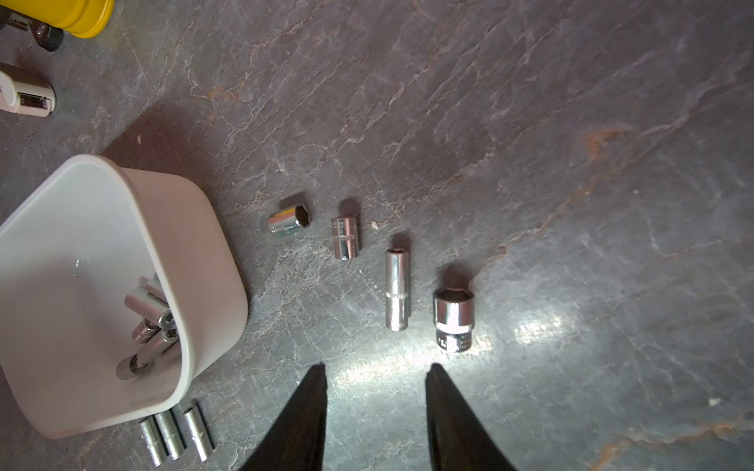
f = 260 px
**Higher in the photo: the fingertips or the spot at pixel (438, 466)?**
the fingertips

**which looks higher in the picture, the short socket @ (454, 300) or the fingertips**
the short socket @ (454, 300)

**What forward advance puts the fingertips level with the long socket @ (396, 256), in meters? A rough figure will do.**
0.08 meters

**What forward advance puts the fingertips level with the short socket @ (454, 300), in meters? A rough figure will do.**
0.06 meters

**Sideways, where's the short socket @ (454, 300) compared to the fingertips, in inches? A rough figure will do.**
right by 2 inches

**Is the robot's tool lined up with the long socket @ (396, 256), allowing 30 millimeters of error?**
yep

